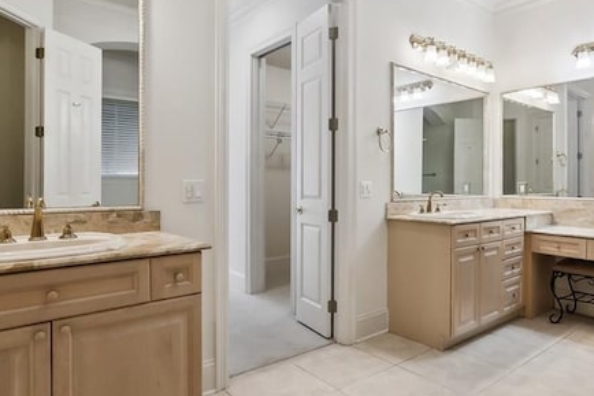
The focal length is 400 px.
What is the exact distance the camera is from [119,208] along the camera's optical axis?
6.29ft

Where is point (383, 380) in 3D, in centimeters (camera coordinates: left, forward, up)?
(-49, 231, -103)

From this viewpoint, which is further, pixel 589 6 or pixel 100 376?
pixel 589 6

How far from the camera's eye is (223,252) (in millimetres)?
2211

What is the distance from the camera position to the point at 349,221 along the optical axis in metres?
2.79

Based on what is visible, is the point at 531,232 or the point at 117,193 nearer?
the point at 117,193

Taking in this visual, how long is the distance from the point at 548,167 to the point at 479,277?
155 centimetres

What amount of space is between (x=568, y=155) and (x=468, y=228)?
1.57 m

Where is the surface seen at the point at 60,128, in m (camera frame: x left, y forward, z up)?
(1.07, 1.83, 0.32)

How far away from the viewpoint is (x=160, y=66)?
2004 mm

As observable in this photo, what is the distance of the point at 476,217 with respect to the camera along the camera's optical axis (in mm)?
2898

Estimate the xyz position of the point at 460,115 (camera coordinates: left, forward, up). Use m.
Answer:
(-1.52, 3.72, 0.77)

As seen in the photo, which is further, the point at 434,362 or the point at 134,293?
the point at 434,362

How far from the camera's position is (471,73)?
12.1 ft

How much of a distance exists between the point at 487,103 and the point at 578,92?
2.45 ft

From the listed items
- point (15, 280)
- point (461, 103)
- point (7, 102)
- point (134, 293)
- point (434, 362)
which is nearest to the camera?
point (15, 280)

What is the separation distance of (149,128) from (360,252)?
5.39 feet

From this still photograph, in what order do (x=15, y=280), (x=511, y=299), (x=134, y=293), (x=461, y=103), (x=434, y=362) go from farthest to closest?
1. (x=461, y=103)
2. (x=511, y=299)
3. (x=434, y=362)
4. (x=134, y=293)
5. (x=15, y=280)

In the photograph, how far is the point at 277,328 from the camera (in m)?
3.16

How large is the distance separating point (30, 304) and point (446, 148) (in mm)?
3253

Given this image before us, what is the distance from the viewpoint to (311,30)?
3053mm

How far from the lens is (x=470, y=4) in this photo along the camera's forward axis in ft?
12.2

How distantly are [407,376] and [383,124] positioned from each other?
1705mm
